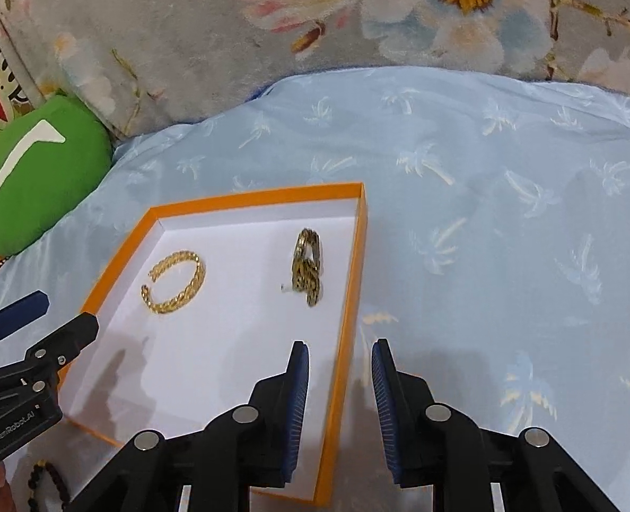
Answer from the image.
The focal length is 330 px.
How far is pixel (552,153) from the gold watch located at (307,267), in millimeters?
It comes to 237 mm.

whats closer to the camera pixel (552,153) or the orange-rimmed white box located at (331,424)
Pretty sure it's the orange-rimmed white box located at (331,424).

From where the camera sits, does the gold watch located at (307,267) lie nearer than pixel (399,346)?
Nope

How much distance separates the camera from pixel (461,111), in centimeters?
Pixel (461,111) sits about 27.6 cm away.

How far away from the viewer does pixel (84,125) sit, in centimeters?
It's roughly 46.6 cm from the lens.

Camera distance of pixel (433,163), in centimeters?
Close to 26.3 cm.

